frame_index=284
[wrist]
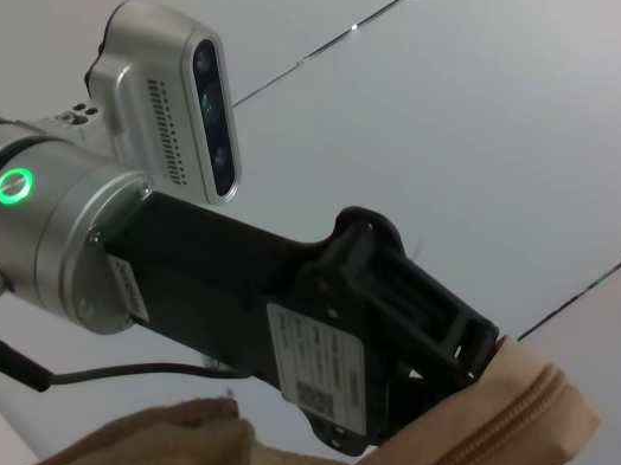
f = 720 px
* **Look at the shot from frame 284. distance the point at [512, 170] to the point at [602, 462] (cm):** 30.3
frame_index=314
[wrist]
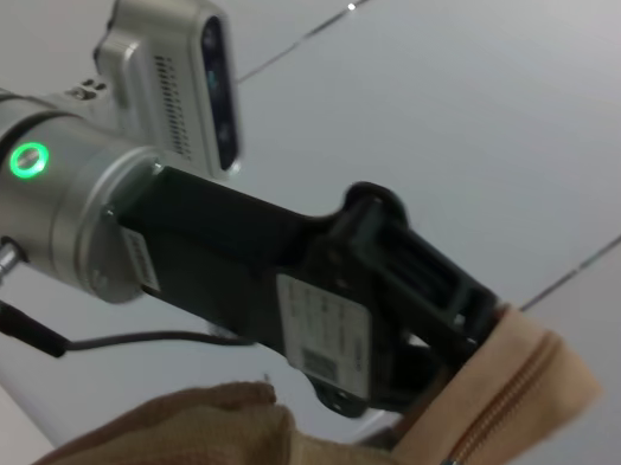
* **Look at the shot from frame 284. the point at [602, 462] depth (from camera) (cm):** 68.4
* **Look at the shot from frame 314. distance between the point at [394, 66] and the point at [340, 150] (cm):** 10.4
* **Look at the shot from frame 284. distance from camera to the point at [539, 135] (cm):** 77.2
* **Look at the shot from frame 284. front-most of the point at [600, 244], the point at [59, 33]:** point at [59, 33]
